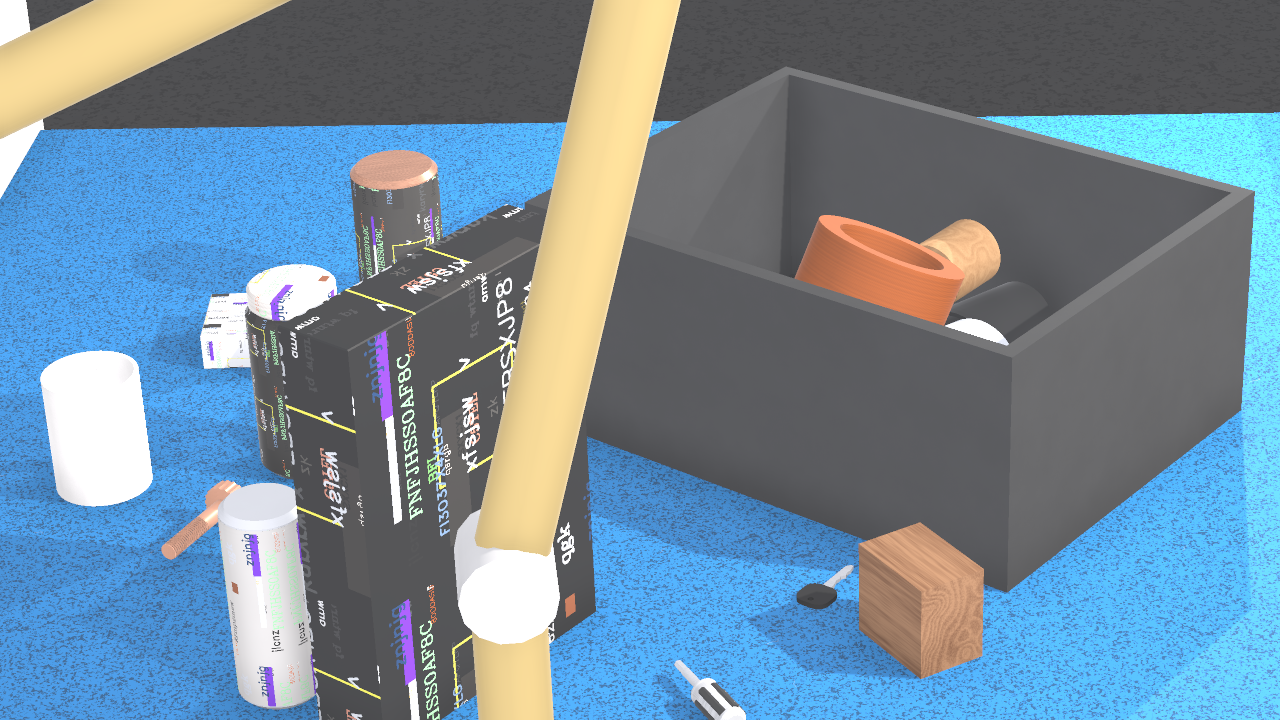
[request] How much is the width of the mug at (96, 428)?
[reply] 0.2 ft.
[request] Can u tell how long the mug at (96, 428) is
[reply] 0.4 ft.
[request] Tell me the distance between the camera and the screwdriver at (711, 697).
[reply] 5.9 ft.
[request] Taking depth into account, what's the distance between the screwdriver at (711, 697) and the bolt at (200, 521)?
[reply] 1.3 ft.
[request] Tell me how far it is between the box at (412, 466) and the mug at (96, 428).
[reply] 1.3 ft.
